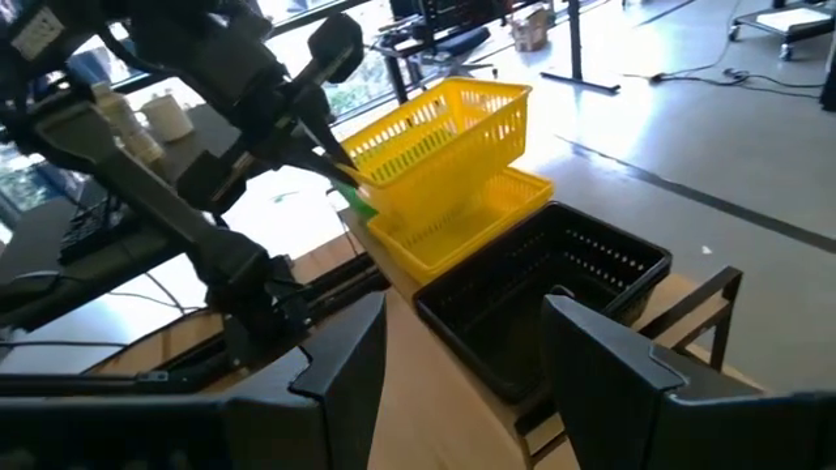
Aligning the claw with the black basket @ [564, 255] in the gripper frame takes 11.4 centimeters right and 9.6 centimeters down.
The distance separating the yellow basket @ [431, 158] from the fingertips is 25.1 centimeters.
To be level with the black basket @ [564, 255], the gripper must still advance 25.6 centimeters.
